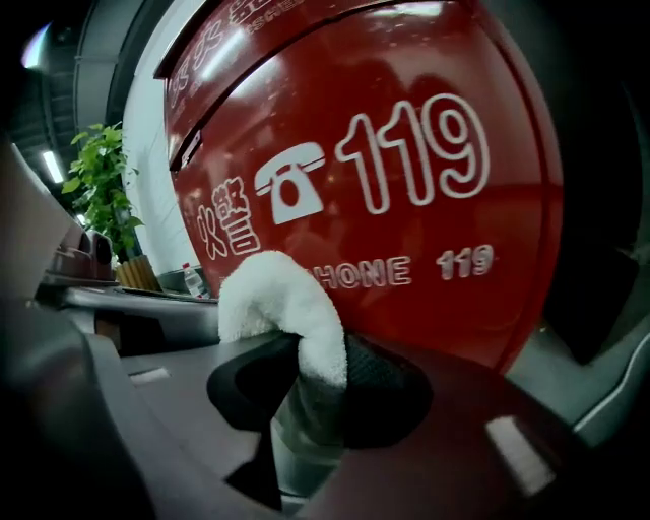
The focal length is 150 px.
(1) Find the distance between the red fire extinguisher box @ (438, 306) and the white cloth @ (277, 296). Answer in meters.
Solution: around 0.091 m
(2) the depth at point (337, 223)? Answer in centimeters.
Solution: around 7.9 cm
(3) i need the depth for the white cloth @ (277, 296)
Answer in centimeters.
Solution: around 8.6 cm
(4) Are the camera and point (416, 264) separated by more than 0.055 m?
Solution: yes
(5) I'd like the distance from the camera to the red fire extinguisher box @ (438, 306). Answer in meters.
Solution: around 0.071 m
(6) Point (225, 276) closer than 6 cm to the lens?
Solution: no
